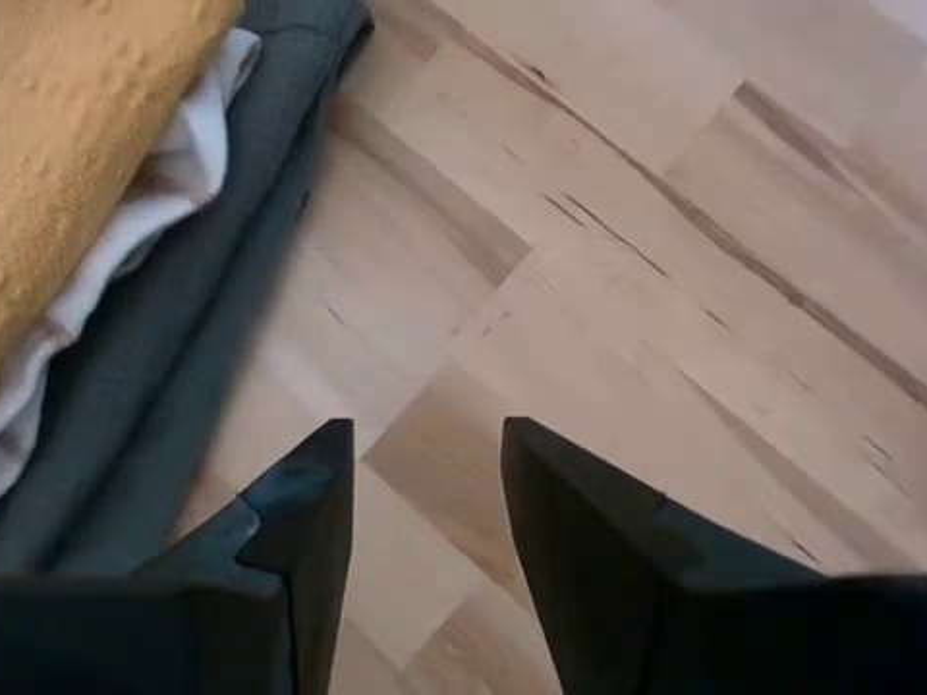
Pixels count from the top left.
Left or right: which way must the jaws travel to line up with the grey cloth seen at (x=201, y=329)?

left

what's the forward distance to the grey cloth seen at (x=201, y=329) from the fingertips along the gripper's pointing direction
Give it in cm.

9.6 cm

